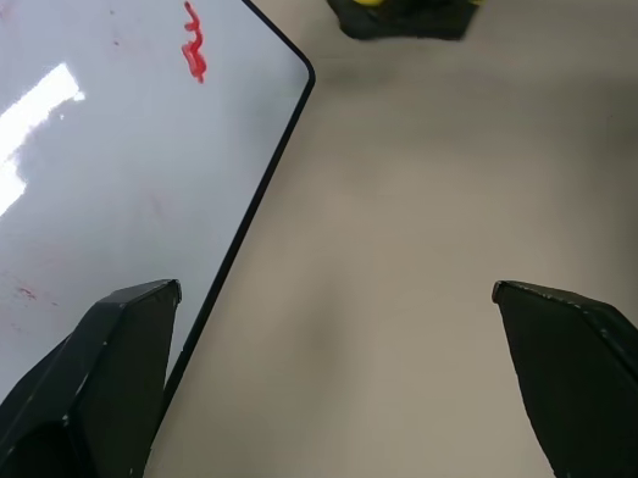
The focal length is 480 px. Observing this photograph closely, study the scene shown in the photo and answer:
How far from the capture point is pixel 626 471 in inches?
2.58

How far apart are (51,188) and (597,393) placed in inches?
6.51

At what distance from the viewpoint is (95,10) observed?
195 millimetres

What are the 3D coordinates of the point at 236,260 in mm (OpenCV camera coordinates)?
(-37, 9, 210)

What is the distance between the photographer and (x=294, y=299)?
20.9 centimetres

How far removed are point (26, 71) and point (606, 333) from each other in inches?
7.51

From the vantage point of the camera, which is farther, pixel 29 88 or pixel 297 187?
pixel 297 187

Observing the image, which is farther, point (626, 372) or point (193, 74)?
point (193, 74)

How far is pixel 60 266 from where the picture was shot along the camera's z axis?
155mm

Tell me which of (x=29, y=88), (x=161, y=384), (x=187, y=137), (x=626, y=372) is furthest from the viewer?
(x=187, y=137)

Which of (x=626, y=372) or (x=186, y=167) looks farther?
(x=186, y=167)

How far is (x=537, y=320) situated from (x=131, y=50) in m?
0.188

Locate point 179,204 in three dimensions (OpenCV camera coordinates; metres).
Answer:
(-0.056, -0.014, 0.192)

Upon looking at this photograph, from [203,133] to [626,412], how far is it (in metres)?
0.186

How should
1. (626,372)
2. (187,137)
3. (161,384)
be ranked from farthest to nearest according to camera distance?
1. (187,137)
2. (161,384)
3. (626,372)

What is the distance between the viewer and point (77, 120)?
17.5 cm

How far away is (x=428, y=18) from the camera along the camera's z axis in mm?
197

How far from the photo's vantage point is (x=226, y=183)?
209 millimetres

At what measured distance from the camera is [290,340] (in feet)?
0.649

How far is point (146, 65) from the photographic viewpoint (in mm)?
203

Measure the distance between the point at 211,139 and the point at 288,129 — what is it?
0.046 metres

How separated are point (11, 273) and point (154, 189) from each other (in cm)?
6.0

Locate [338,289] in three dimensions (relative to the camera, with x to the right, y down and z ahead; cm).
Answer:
(0.8, 2.3, 21.4)
